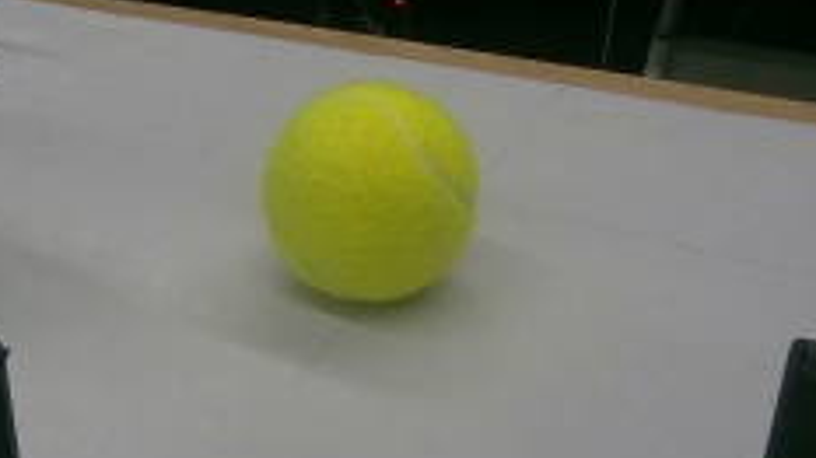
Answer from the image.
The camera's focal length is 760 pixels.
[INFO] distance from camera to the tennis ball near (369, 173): 20.5 centimetres
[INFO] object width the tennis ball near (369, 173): 6.2 centimetres
